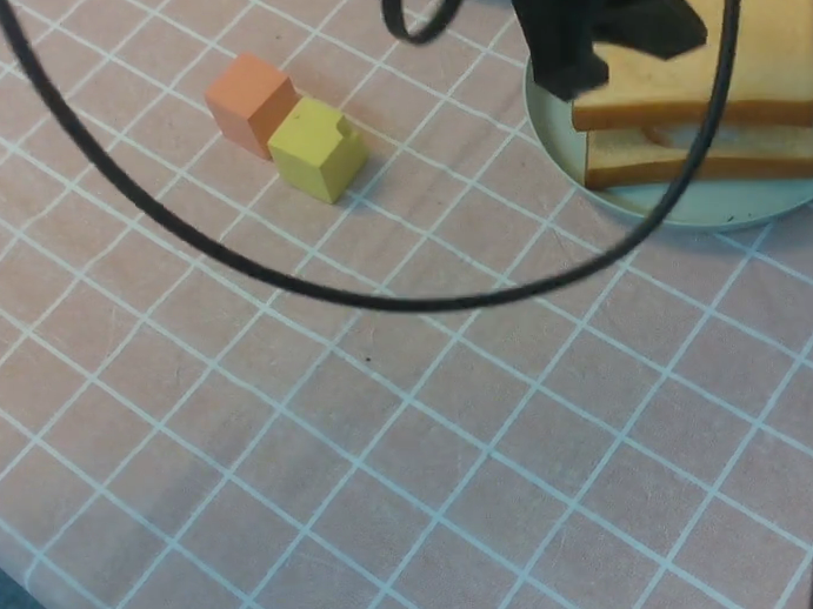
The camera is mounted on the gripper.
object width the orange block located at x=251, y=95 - 4 centimetres
